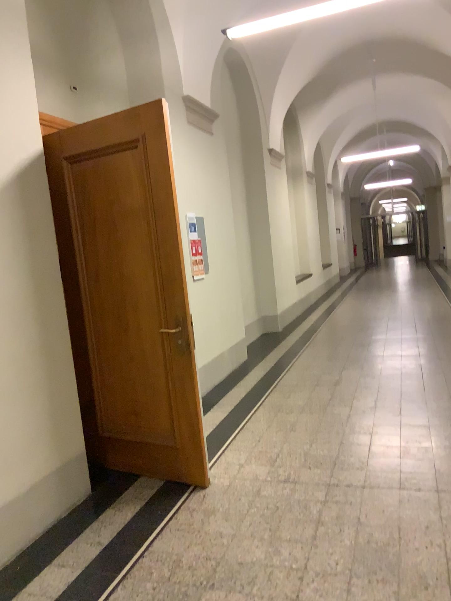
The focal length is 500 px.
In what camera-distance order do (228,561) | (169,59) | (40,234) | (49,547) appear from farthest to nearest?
(169,59) > (40,234) > (49,547) > (228,561)

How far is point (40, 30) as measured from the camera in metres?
3.59

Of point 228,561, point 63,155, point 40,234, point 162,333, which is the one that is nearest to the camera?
point 228,561

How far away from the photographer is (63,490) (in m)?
2.96

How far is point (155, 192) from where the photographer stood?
2.99m

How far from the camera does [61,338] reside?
3.03m

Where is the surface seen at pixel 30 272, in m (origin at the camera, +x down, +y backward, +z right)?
(-0.12, -2.82, -1.10)

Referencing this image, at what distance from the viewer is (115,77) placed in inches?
179

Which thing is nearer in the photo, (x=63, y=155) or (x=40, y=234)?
(x=40, y=234)

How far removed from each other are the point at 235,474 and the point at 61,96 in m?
3.02

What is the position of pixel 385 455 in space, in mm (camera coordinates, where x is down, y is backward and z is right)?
(1048, -3234, 1043)

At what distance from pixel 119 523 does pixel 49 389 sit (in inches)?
33.4

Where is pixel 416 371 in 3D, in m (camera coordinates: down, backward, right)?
(0.77, -4.96, 1.90)

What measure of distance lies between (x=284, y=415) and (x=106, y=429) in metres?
1.46

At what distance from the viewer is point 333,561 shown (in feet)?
7.38

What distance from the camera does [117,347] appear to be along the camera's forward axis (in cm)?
338

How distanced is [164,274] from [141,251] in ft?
0.78

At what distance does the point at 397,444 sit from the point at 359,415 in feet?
1.94

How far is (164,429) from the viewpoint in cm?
326

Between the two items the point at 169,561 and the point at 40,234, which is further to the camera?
the point at 40,234

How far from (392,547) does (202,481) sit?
4.00 feet

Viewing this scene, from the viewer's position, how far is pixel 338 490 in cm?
286

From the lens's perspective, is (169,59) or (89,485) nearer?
(89,485)
